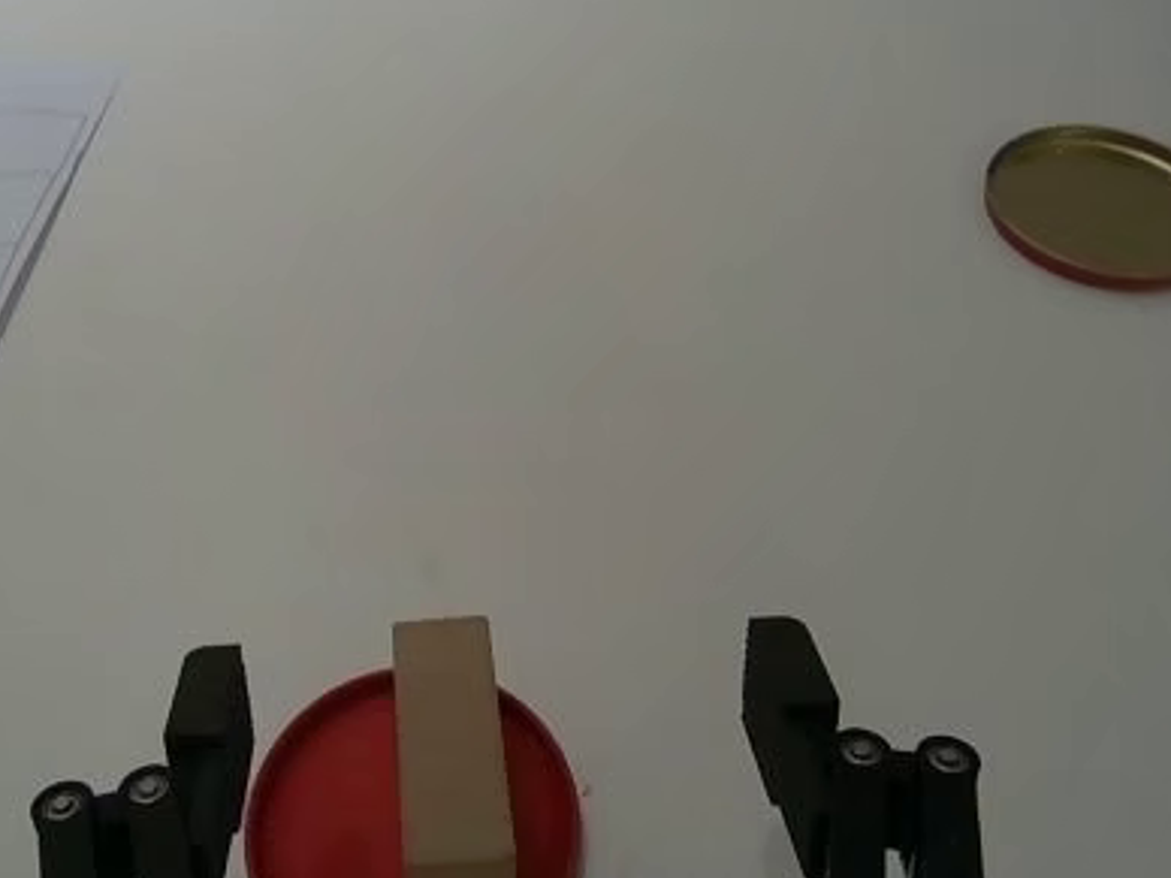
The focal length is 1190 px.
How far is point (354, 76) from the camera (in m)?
0.39
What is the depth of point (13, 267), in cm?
34.2
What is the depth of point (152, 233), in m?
0.35
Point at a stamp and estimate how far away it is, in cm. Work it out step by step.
Pixel: (445, 764)
Endpoints: (400, 768), (506, 763)
Span in the image = sqrt((506 - 400)^2 + (768 - 763)^2) = 106 px
Real span: about 1.8 cm
Depth = focal length * real span / span in the image = 1190 * 1.8 / 106 = 20.2 cm
